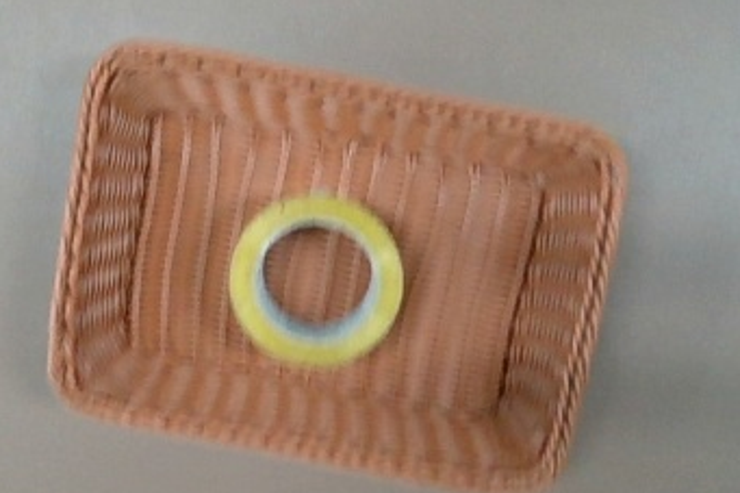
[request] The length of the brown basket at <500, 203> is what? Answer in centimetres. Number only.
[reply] 34.3
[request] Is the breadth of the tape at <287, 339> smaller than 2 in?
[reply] no
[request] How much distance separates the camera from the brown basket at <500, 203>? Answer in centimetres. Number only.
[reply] 58.3
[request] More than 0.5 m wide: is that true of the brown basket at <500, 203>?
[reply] no
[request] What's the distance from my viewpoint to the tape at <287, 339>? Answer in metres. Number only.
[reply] 0.576
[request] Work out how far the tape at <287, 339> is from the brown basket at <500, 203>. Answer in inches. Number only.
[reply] 6.9
